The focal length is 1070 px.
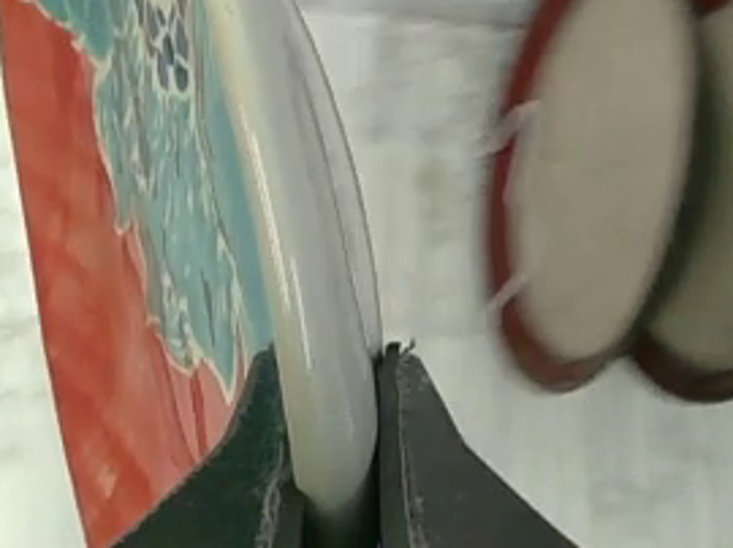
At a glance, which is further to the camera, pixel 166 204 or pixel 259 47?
pixel 166 204

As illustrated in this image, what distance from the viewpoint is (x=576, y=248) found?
18.02 inches

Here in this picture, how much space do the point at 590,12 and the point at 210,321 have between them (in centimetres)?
34.2

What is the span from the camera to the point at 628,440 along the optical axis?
20.83 inches

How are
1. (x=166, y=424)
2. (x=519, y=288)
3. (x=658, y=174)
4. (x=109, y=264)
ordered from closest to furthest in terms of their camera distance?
1. (x=166, y=424)
2. (x=109, y=264)
3. (x=658, y=174)
4. (x=519, y=288)

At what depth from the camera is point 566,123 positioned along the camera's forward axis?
19.23 inches

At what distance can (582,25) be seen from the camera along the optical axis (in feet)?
1.581

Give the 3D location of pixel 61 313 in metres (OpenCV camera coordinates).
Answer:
(-0.080, 0.010, 0.277)

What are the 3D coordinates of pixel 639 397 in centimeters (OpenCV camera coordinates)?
(13.7, 6.2, 53.7)

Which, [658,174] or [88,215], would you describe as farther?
[658,174]

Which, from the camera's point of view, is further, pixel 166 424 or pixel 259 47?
pixel 166 424

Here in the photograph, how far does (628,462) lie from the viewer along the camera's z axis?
0.525 metres

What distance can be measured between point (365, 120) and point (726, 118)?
0.193 metres

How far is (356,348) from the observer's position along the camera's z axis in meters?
0.108

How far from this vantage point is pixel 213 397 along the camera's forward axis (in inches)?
7.65

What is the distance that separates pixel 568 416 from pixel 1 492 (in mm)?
276

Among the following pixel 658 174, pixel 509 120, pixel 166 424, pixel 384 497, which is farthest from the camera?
pixel 509 120

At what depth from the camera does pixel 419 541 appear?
8.4 cm

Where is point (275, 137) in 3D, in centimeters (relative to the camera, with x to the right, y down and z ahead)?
(-0.9, -1.3, 10.2)

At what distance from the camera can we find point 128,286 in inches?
9.47

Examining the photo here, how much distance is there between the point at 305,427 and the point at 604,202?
35.5 cm

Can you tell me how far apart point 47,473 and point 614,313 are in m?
0.277
